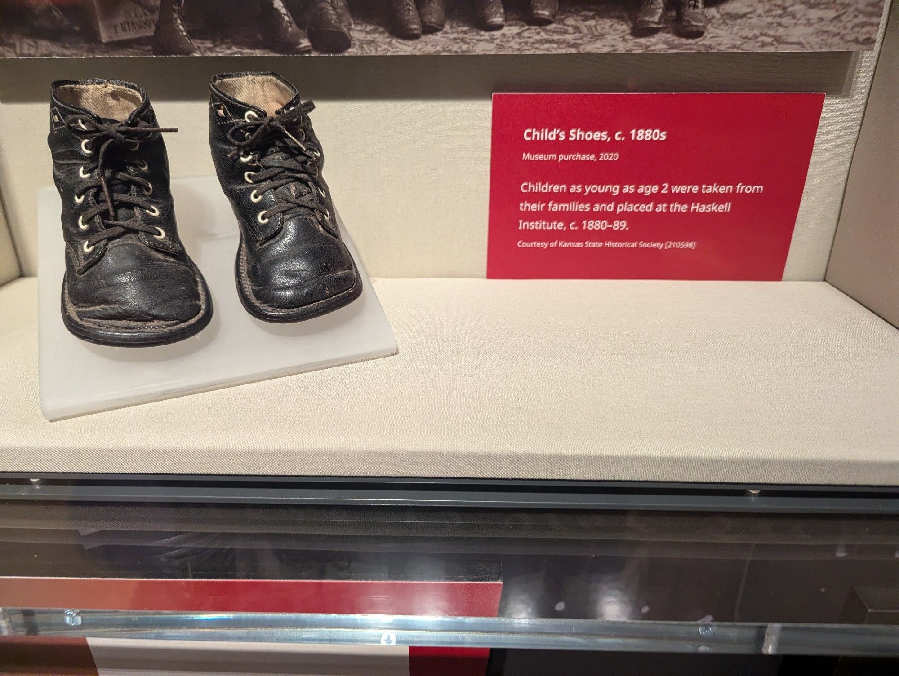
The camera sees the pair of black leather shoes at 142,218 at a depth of 32 centimetres.
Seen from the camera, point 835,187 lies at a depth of 40 centimetres.
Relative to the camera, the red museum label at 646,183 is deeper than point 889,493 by 12 centimetres.
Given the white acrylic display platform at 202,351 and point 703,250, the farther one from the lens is point 703,250.
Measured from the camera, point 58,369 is 30 centimetres away.
